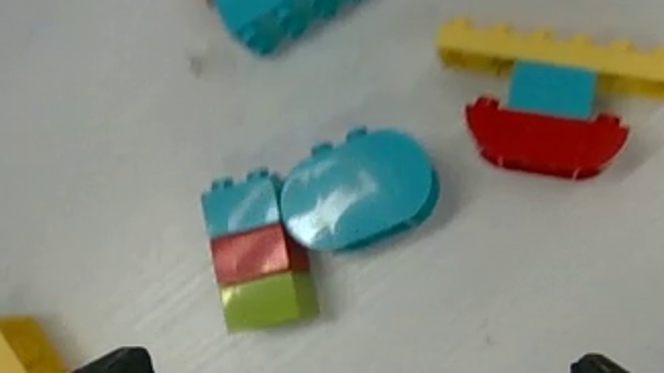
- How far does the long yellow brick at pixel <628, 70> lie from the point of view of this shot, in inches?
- Looks like 11.8 in.
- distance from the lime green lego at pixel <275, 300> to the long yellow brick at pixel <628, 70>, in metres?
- I'd say 0.163 m.
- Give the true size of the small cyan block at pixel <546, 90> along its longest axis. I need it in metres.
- Looks like 0.031 m.
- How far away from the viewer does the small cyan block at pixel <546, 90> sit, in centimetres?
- Looks like 30.5 cm.
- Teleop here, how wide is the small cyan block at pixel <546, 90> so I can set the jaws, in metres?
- About 0.020 m.
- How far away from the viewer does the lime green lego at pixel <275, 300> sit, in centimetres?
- 32.1 cm, roughly.
